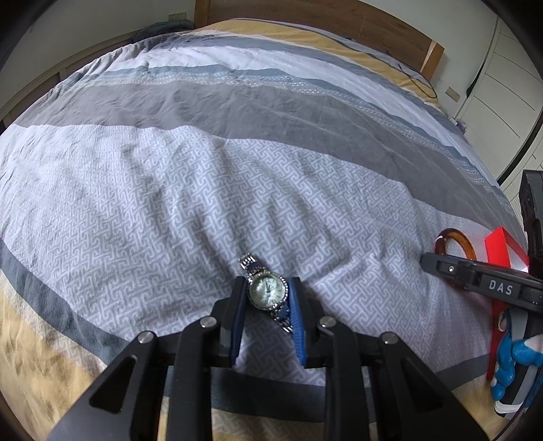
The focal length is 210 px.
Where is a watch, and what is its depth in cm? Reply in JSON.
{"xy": [268, 288], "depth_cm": 10.7}
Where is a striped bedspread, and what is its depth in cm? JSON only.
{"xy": [293, 146], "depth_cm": 17.6}
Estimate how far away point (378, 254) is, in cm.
13.4
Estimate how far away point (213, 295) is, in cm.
10.2
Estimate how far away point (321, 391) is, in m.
0.08
